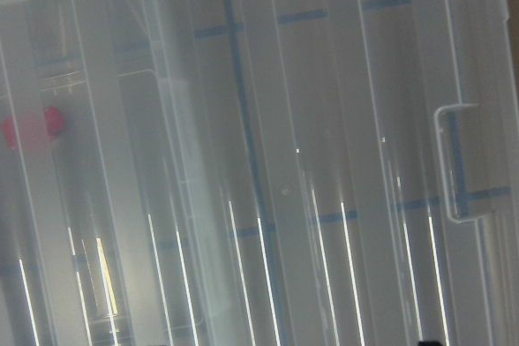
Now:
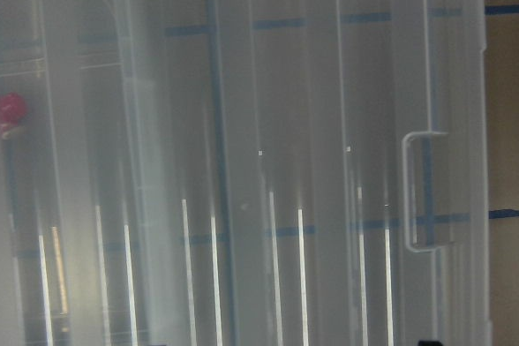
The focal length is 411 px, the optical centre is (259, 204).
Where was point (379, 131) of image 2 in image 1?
[410, 108]
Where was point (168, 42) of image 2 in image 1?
[199, 45]
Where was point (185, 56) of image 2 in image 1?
[217, 56]
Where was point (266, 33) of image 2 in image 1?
[291, 26]
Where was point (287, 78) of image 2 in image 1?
[315, 66]
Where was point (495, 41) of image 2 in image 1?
[518, 9]
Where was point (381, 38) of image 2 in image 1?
[404, 18]
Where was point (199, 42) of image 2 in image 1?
[229, 41]
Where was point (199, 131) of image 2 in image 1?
[235, 125]
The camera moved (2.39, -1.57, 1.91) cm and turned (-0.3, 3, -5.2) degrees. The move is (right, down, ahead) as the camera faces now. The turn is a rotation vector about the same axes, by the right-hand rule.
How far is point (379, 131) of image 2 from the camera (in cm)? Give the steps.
Match in image 1: (410, 108)
Lens distortion: small
With the camera's turn undone = (410, 108) rotated by (0.3, -3, 5.2) degrees = (394, 120)
Parallax in x = 394 - 379 = 15 px
Pixels from centre = 394 - 259 = 135 px
Depth = (focal length · move right - pixels from centre · move ahead) / parallax = (411 · 2.39 - 135 · 1.91) / 15 = (982.29 - 257.85) / 15 = 724.44 / 15 = 48.3 cm
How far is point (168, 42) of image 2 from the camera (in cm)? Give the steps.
Match in image 1: (199, 45)
Lens distortion: small
With the camera's turn undone = (199, 45) rotated by (0.3, -3, 5.2) degrees = (192, 35)
Parallax in x = 192 - 168 = 24 px
Pixels from centre = 192 - 259 = -67 px
Depth = (focal length · move right - pixels from centre · move ahead) / parallax = (411 · 2.39 - (-67) · 1.91) / 24 = (982.29 - (-127.97)) / 24 = 1110.26 / 24 = 46.3 cm
